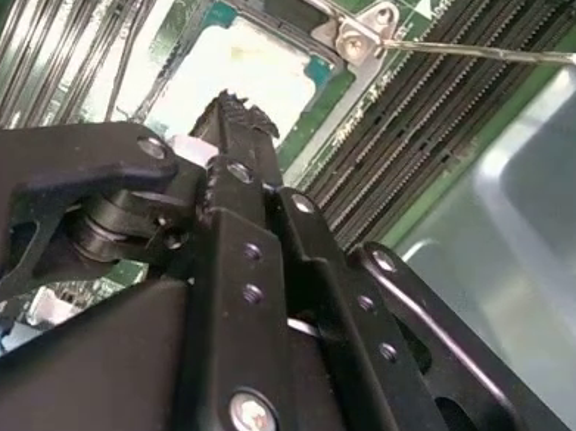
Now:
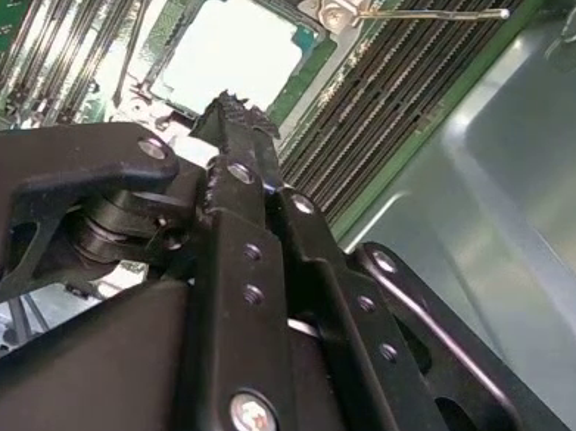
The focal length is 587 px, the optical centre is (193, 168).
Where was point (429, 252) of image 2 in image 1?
[462, 316]
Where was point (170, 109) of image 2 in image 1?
hidden
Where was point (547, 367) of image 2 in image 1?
out of view
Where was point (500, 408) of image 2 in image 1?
on the gripper
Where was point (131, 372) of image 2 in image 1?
on the gripper
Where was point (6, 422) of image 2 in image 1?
on the gripper
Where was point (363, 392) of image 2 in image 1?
on the gripper
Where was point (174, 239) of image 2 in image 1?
on the gripper
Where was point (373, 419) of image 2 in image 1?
on the gripper
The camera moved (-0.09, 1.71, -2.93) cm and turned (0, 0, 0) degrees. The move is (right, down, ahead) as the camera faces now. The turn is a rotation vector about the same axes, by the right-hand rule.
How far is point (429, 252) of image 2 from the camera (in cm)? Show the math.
Same point in image 1: (462, 316)
Lens distortion: small
Corrected for the turn = (462, 316) rotated by (0, 0, 0) degrees = (462, 316)
Disparity in y = 316 - 252 = 64 px
Pixels from centre = 316 - 168 = 148 px
Depth = (focal length · move down - pixels from centre · move ahead) / disparity = (587 · 1.71 - 148 · (-2.93)) / 64 = (1003.77 - (-433.64)) / 64 = 1437.41 / 64 = 22.5 cm
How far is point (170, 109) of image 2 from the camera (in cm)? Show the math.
Same point in image 1: hidden, so can't triangulate
Depth by eye ≈ 23.8 cm
